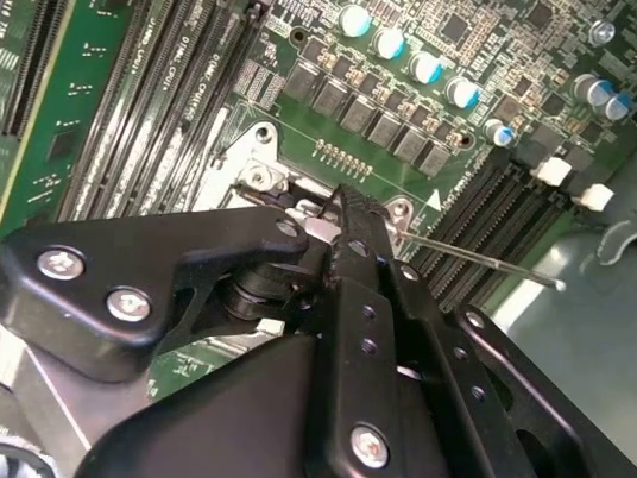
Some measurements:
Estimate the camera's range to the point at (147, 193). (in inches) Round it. 6 inches or so.
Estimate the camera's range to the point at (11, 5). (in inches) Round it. 5 inches or so.
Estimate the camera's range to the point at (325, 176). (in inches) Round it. 6 inches or so.
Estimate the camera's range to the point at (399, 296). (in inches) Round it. 4 inches or so.
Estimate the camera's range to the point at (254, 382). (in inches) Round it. 3 inches or so.
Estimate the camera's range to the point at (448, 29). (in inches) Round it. 6 inches or so.
